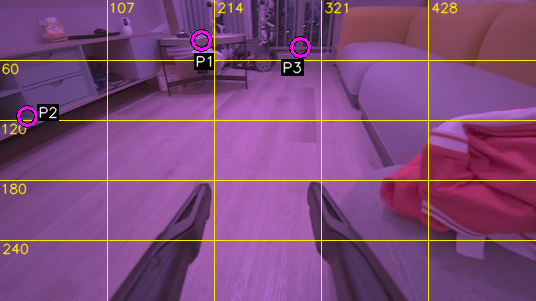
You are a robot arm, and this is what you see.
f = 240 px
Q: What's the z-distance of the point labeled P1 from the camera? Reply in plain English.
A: The camera is separated from the point labeled P1 by 2.07 metres.
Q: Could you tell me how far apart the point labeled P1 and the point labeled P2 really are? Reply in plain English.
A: The estimated distance from the point labeled P2 to the point labeled P1 is 1.35 metres.
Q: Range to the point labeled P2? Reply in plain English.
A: The point labeled P2 has a depth from the camera of 1.25 metres.
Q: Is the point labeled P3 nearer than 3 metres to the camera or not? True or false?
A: false
